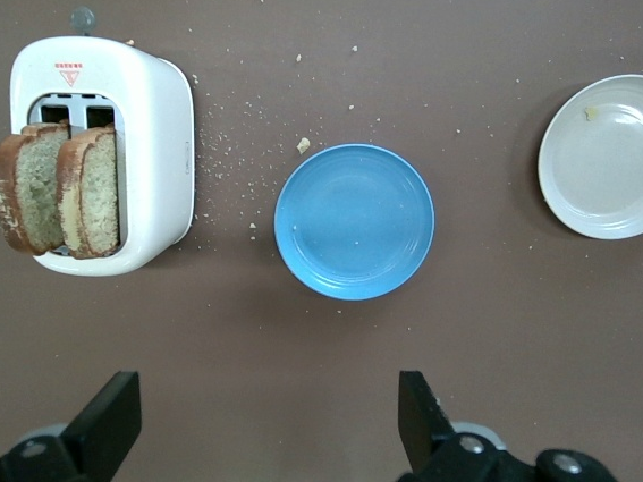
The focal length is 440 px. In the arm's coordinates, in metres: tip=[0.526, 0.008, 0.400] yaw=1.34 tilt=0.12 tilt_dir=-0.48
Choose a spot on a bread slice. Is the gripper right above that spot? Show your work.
Bread slice: pixel (26, 158)
Going straight down, the gripper lands at: (300, 198)
Gap right in the image ≈ -0.209 m
Gap up in the image ≈ 0.071 m
Image right, in the arm's axes = (cos(yaw), sin(yaw)) = (cos(1.34), sin(1.34)) = (0.229, 0.973)
Image up, in the arm's axes = (-sin(yaw), cos(yaw)) = (-0.973, 0.229)
Move = gap right × image right + gap up × image up = -0.209 × (0.229, 0.973) + 0.071 × (-0.973, 0.229) = (-0.117, -0.187) m
Target = tip + move = (0.526, 0.008) + (-0.117, -0.187) = (0.409, -0.179) m
Distance to move = √((-0.117)² + (-0.187)²) = 0.221 m
Lined up (within 0.02 m)? 0.221 ≥ 0.02, so no
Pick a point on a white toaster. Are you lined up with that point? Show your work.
White toaster: pixel (84, 79)
Going straight down, the gripper lands at: (300, 198)
Gap right in the image ≈ -0.183 m
Gap up in the image ≈ 0.135 m
Image right, in the arm's axes = (cos(yaw), sin(yaw)) = (cos(1.34), sin(1.34)) = (0.229, 0.973)
Image up, in the arm's axes = (-sin(yaw), cos(yaw)) = (-0.973, 0.229)
Move = gap right × image right + gap up × image up = -0.183 × (0.229, 0.973) + 0.135 × (-0.973, 0.229) = (-0.173, -0.147) m
Target = tip + move = (0.526, 0.008) + (-0.173, -0.147) = (0.353, -0.139) m
Distance to move = √((-0.173)² + (-0.147)²) = 0.227 m
Lined up (within 0.02 m)? 0.227 ≥ 0.02, so no
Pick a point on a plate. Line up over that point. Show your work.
Plate: pixel (354, 212)
Going straight down, the gripper lands at: (300, 198)
Gap right in the image ≈ 0.068 m
Gap up in the image ≈ -0.020 m
Image right, in the arm's axes = (cos(yaw), sin(yaw)) = (cos(1.34), sin(1.34)) = (0.229, 0.973)
Image up, in the arm's axes = (-sin(yaw), cos(yaw)) = (-0.973, 0.229)
Move = gap right × image right + gap up × image up = 0.068 × (0.229, 0.973) + (-0.020) × (-0.973, 0.229) = (0.035, 0.062) m
Target = tip + move = (0.526, 0.008) + (0.035, 0.062) = (0.561, 0.070) m
Distance to move = √(0.035² + 0.062²) = 0.071 m
Lined up to begin with (within 0.02 m)? 0.071 ≥ 0.02, so no
